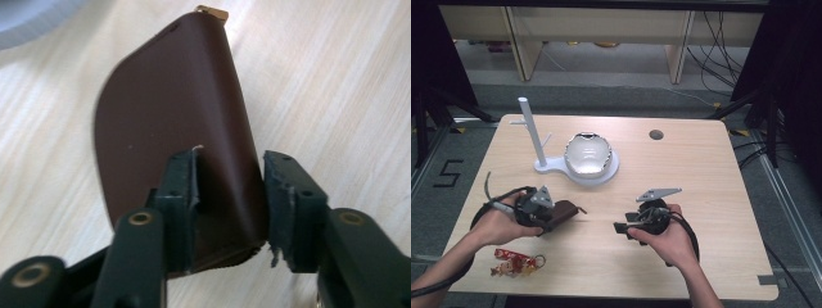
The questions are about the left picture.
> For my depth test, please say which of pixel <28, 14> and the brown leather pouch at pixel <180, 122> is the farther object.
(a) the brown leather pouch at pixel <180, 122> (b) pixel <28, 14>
b
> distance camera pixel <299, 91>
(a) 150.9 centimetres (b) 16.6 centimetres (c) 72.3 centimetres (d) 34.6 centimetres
b
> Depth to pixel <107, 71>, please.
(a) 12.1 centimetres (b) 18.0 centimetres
b
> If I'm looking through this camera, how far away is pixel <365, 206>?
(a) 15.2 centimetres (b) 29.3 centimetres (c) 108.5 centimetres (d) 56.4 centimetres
a
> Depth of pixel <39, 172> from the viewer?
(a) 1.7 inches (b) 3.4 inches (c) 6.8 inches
c
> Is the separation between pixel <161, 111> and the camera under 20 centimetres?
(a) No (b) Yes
b
